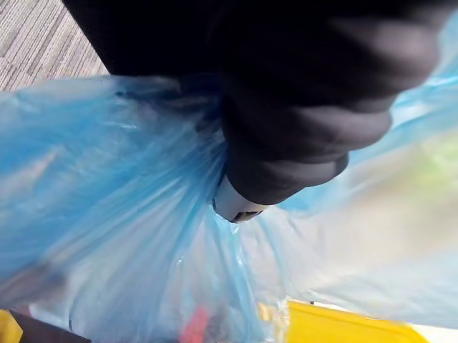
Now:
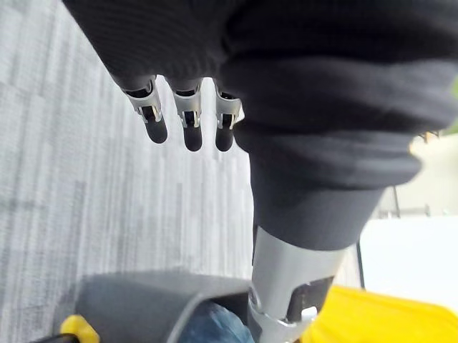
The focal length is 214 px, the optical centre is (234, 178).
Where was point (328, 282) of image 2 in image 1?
moved
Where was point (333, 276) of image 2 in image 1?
moved
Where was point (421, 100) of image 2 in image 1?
moved
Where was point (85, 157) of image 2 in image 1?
out of view
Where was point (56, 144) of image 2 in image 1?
out of view
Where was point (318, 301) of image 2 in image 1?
moved
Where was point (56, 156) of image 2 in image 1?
out of view
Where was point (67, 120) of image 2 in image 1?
out of view
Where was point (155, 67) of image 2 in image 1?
on the gripper
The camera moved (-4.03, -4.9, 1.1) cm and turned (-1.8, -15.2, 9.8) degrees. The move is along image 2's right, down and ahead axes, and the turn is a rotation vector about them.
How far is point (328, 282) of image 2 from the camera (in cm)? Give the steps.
Match in image 1: it moved, so can't triangulate
Depth ≈ 9.7 cm
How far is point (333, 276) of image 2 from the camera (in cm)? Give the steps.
Match in image 1: it moved, so can't triangulate
Depth ≈ 9.5 cm
